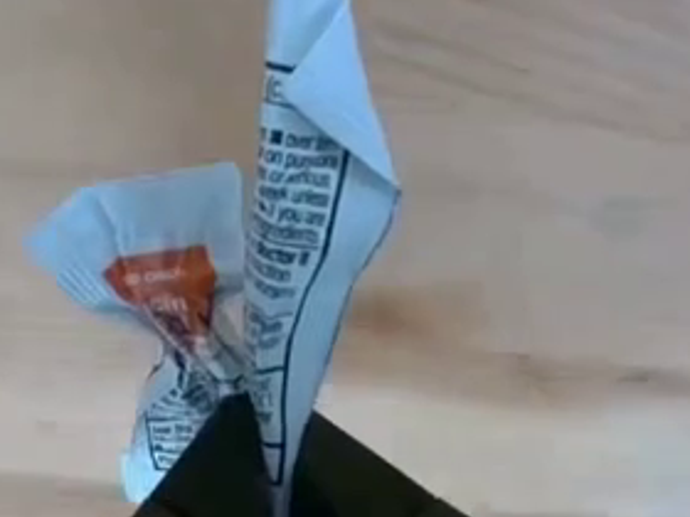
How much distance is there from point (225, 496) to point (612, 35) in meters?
0.076

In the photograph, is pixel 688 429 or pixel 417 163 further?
pixel 688 429

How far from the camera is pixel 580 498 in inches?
6.96

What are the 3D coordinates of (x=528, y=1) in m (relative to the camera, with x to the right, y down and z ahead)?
(0.022, -0.032, 0.105)

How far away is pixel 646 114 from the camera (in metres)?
0.119

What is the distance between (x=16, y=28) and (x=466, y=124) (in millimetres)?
61

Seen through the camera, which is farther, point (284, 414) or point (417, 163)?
point (417, 163)

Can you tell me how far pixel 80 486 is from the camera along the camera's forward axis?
0.153 meters

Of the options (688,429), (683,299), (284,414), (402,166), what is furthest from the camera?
(688,429)

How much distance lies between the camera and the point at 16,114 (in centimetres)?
10.1

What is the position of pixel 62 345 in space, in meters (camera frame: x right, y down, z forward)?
(-0.048, 0.015, 0.129)

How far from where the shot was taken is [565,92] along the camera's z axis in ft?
0.375

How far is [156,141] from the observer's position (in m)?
0.108

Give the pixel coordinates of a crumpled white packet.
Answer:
(225, 296)

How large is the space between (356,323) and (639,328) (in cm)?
4.8

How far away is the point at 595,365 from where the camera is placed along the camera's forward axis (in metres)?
0.151

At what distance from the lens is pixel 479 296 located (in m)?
0.136
